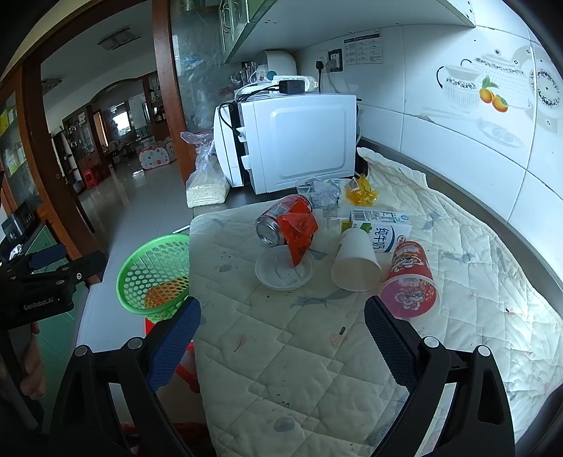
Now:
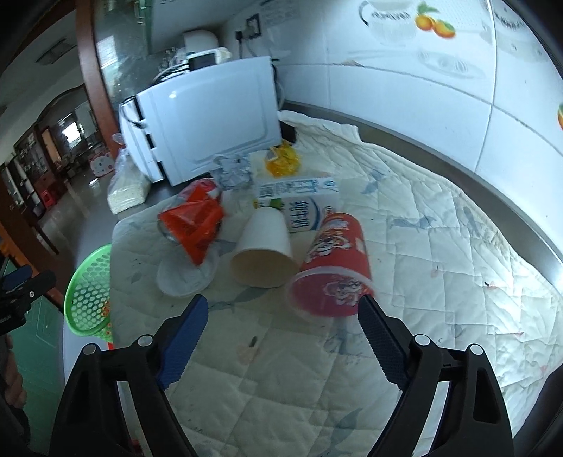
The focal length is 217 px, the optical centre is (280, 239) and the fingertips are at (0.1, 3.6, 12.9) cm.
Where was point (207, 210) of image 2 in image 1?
[308, 222]
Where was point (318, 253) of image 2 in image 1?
[404, 266]
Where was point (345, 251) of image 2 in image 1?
[422, 267]
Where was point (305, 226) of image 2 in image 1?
[381, 248]
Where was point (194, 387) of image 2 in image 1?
[287, 365]
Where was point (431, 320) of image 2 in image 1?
[466, 329]
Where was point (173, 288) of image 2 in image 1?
[270, 282]
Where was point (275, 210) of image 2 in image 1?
[364, 232]
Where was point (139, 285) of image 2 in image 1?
[230, 275]
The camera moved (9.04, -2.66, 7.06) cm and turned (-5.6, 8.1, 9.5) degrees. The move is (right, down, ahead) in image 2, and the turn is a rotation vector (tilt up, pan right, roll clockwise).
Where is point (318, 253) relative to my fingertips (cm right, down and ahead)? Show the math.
Same point in image 1: (404, 266)
Lens distortion: too large to triangulate
Depth by eye ≈ 19.5 cm
Right of the camera = (x − centre x) × depth / focal length = (318 − 280) × 19.5 / 217 = 3.4 cm
Down from the camera = (y − centre y) × depth / focal length = (253 − 239) × 19.5 / 217 = 1.3 cm
From the fingertips = (right, down, depth) − fingertips = (3.4, 1.3, 19.5) − (0.1, 3.6, 12.9) = (3.3, -2.3, 6.6) cm
Between the fingers? no
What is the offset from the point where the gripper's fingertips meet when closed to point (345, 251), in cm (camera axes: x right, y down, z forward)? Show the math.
Same point in image 1: (422, 267)
Lens distortion: too large to triangulate
Depth by eye ≈ 19.0 cm
Right of the camera = (x − centre x) × depth / focal length = (345 − 280) × 19.0 / 217 = 5.7 cm
Down from the camera = (y − centre y) × depth / focal length = (251 − 239) × 19.0 / 217 = 1.1 cm
From the fingertips = (right, down, depth) − fingertips = (5.7, 1.1, 19.0) − (0.1, 3.6, 12.9) = (5.6, -2.5, 6.1) cm
Between the fingers? no
